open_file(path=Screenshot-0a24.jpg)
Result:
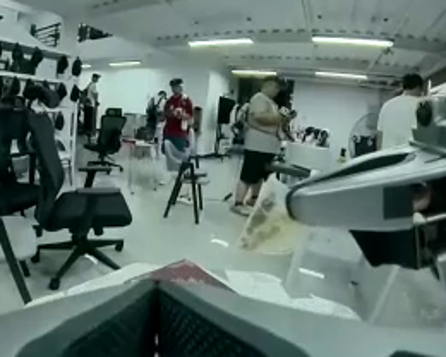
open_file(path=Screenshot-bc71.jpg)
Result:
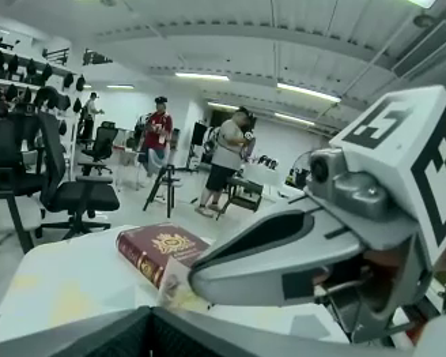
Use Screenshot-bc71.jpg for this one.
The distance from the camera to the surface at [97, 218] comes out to 1.81 m.
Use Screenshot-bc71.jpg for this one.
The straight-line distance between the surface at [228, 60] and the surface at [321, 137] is 3.06 m.
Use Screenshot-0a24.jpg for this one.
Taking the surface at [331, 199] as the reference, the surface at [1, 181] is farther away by 1.29 m.
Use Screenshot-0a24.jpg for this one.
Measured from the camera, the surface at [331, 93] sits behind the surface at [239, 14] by 1.39 m.
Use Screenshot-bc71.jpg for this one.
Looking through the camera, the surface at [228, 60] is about 4.06 m away.
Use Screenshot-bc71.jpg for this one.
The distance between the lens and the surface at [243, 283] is 0.12 m.
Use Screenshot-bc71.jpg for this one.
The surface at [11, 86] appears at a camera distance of 1.64 m.
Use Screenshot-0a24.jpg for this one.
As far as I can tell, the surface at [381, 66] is 4.81 m from the camera.
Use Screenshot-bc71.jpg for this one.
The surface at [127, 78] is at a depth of 4.38 m.
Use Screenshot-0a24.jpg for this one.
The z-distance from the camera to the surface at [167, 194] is 3.33 m.
